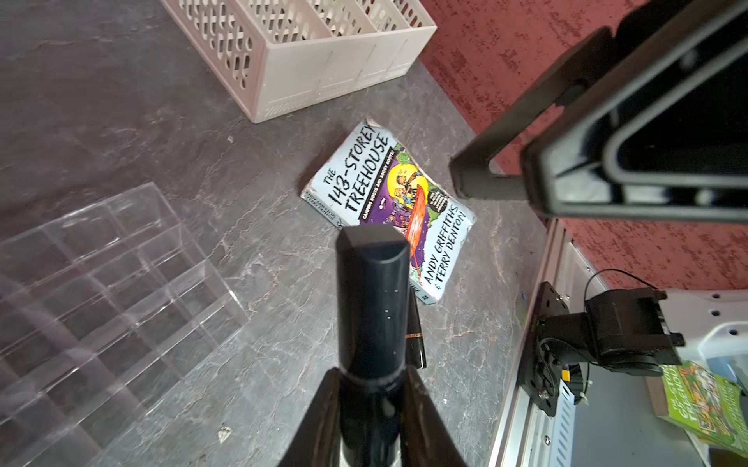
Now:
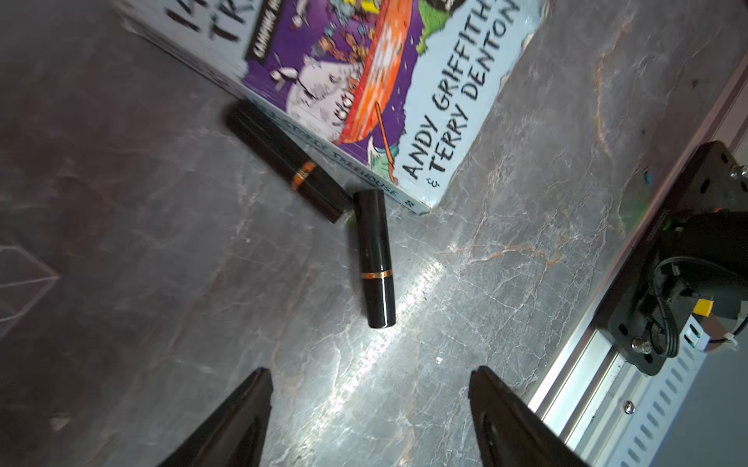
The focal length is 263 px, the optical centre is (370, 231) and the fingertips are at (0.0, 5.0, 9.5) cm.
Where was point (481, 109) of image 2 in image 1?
[454, 254]
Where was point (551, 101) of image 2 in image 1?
[476, 254]
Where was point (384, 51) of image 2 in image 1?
[415, 224]
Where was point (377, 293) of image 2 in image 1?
[416, 346]
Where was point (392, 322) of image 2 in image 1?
[424, 365]
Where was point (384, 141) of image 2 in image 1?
[416, 264]
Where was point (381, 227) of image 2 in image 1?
[416, 308]
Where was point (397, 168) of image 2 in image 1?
[422, 278]
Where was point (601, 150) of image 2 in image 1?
[501, 280]
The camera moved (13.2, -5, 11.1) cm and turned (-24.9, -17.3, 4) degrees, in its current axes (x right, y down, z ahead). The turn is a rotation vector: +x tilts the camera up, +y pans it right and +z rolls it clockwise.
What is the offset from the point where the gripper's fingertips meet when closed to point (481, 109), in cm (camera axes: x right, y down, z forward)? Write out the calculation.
Same point in image 1: (454, 254)
Lens distortion: small
With the camera's turn undone = (454, 254) rotated by (24.9, 17.3, -4) degrees = (563, 117)
Shift in x = 563 - 481 = 82 px
Pixels from centre = 563 - 370 = 193 px
Depth = (focal length * move right - pixels from centre * move ahead) / shift = (263 * 13.2 - 193 * 11.1) / 82 = (3471.6 - 2142.3) / 82 = 1329.3 / 82 = 16.2 cm
Right of the camera: about 6.8 cm
Down from the camera: about -7.1 cm
Offset = (right, down, depth) - fingertips = (6.8, -7.1, 16.2) - (0.0, 5.0, 9.5) = (6.8, -12.1, 6.7) cm
If I closed now, would that point be between the fingertips? no
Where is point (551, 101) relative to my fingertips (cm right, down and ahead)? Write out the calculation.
Same point in image 1: (476, 254)
Lens distortion: small
With the camera's turn undone = (476, 254) rotated by (24.9, 17.3, -4) degrees = (596, 114)
Shift in x = 596 - 551 = 45 px
Pixels from centre = 596 - 370 = 226 px
Depth = (focal length * move right - pixels from centre * move ahead) / shift = (263 * 13.2 - 226 * 11.1) / 45 = (3471.6 - 2508.6) / 45 = 963 / 45 = 21.4 cm
Right of the camera: about 14.8 cm
Down from the camera: about -9.9 cm
Offset = (right, down, depth) - fingertips = (14.8, -9.9, 21.4) - (0.0, 5.0, 9.5) = (14.8, -14.9, 11.9) cm
If I closed now, would that point be between the fingertips? no
